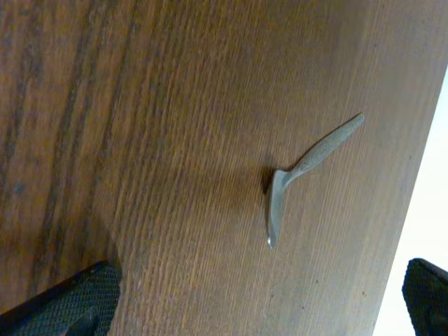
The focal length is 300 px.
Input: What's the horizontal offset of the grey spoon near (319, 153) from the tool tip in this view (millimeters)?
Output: 34 millimeters right
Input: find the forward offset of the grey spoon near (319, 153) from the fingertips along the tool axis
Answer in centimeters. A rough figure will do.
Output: about 10 centimeters
